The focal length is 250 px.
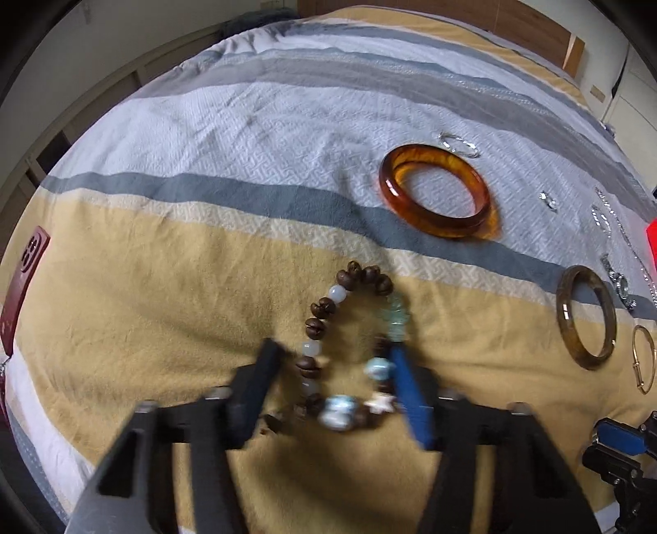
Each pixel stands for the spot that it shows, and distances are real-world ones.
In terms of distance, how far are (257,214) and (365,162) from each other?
81 millimetres

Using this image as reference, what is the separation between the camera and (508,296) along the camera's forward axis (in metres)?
0.115

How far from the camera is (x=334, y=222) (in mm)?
128

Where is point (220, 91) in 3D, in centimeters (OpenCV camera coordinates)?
(-13.8, -22.7, 22.0)

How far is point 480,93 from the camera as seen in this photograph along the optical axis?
261mm

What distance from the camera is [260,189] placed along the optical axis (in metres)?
0.137

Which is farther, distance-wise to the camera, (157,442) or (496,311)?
(496,311)

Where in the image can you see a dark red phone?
(25, 283)

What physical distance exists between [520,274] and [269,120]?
0.219 m

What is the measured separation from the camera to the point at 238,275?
112mm

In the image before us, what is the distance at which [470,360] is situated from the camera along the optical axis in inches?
3.93

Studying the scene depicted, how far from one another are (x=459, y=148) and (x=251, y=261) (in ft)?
0.611

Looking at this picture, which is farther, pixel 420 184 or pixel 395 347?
pixel 420 184

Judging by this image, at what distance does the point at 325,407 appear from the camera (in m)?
0.091

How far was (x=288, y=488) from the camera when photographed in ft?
0.248

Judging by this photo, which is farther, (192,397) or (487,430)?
(192,397)

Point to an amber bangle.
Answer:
(437, 191)

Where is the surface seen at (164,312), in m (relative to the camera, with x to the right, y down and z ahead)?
(-0.083, 0.016, 0.103)

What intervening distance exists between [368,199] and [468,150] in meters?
0.120
